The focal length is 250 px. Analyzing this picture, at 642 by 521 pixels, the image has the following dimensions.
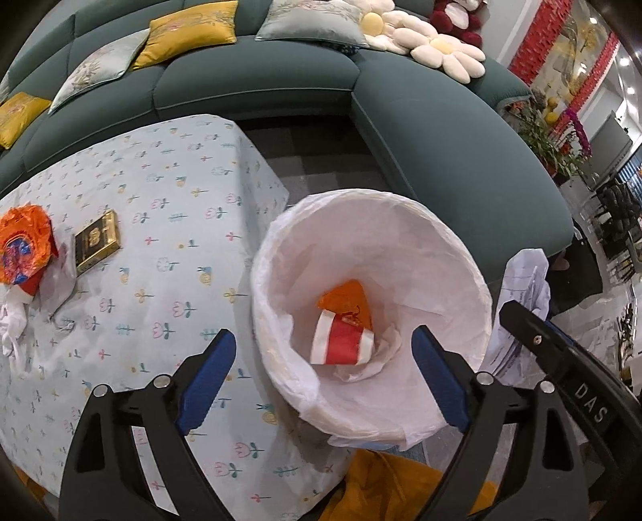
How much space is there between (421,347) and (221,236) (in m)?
0.21

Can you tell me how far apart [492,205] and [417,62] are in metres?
0.90

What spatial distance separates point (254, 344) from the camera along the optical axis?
196 mm

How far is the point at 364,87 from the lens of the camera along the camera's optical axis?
0.66 m

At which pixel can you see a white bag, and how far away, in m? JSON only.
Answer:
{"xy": [454, 257], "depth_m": 0.266}

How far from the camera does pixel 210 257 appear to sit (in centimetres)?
22.4

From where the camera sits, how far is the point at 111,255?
0.666 feet

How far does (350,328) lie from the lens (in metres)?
0.34

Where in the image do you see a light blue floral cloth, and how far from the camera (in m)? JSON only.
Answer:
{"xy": [161, 200], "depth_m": 0.244}

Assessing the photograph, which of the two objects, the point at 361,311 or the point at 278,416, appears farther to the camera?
the point at 361,311

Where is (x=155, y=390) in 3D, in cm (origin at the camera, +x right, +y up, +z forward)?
(-5.7, -4.4, 6.1)

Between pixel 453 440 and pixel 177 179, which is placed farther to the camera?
pixel 453 440

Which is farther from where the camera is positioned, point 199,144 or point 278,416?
point 199,144

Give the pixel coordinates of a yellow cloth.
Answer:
[401,485]

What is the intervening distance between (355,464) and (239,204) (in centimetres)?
41.2

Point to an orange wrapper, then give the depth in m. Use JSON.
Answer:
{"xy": [347, 299], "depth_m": 0.399}

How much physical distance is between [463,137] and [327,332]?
58.8 centimetres

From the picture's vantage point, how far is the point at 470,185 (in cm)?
44.4

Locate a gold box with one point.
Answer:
[96,241]

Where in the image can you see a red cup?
(31,284)

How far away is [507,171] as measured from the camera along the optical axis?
19.56 inches

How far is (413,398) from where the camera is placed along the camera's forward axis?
243mm

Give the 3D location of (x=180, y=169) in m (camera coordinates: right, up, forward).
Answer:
(-0.186, 0.120, 0.271)
